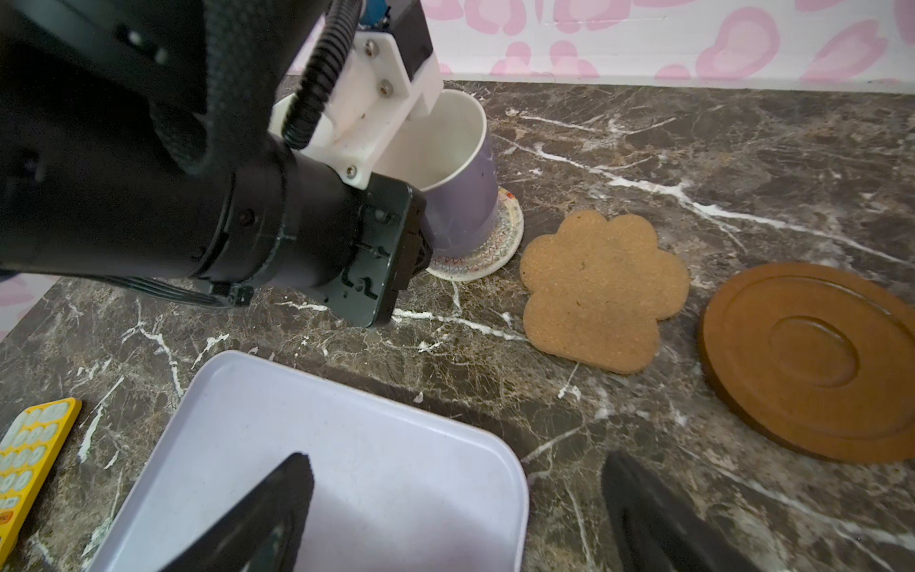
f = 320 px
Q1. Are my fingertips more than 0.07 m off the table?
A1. Yes.

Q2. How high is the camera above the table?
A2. About 0.239 m.

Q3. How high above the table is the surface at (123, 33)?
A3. About 0.225 m.

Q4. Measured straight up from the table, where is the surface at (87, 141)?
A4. About 0.214 m.

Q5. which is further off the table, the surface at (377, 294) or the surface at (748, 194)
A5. The surface at (377, 294).

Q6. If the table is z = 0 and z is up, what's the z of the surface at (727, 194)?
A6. About 0.000 m.

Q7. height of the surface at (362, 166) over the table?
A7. About 0.148 m.

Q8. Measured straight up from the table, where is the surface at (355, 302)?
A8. About 0.120 m.

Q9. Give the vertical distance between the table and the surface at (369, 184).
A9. About 0.142 m.

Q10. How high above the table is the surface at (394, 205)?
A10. About 0.139 m.

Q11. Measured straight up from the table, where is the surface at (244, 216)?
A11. About 0.178 m.

